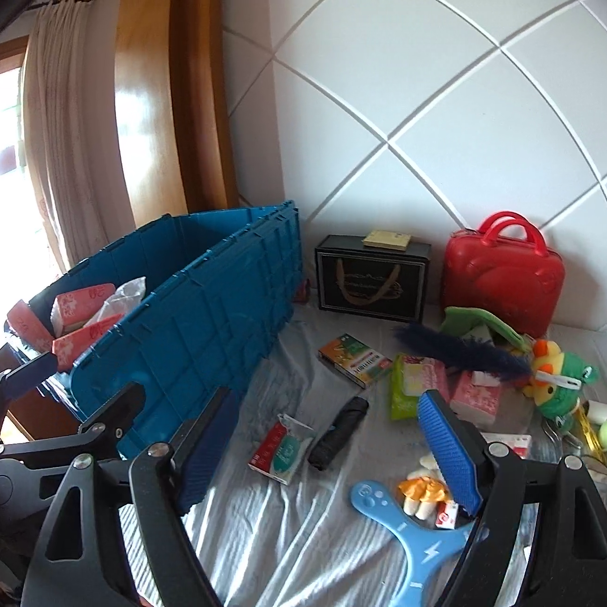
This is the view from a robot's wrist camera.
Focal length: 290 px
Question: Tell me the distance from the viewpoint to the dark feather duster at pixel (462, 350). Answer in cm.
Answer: 50.0 cm.

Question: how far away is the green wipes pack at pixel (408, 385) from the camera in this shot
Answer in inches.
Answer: 19.3 in.

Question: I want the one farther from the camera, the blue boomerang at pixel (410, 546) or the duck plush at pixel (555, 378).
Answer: The duck plush.

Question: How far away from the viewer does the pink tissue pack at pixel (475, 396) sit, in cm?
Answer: 43.2 cm.

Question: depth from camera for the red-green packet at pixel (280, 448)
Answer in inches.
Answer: 16.4 in.

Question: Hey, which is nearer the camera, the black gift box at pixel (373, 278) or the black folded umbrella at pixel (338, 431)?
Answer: The black folded umbrella.

